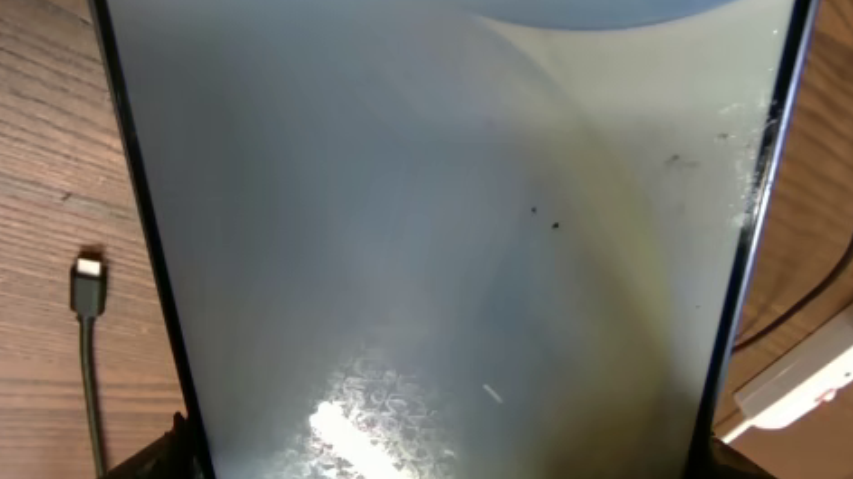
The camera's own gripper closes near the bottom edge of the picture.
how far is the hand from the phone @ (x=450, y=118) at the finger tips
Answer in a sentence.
From the fingertips, the distance to the phone @ (x=450, y=118) comes to 5.7 centimeters.
